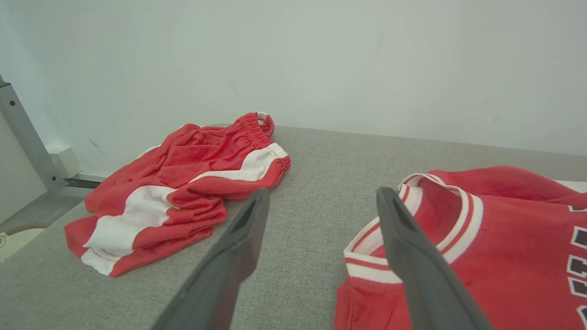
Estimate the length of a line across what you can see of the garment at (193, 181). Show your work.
Real span ≈ 27.7 cm
Opposite edges: (81, 259), (273, 127)
Span in pixels = √((273 - 81)² + (259 - 127)²) = 233 px
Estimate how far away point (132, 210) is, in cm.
23.3
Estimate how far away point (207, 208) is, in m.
0.240
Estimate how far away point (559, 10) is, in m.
0.454
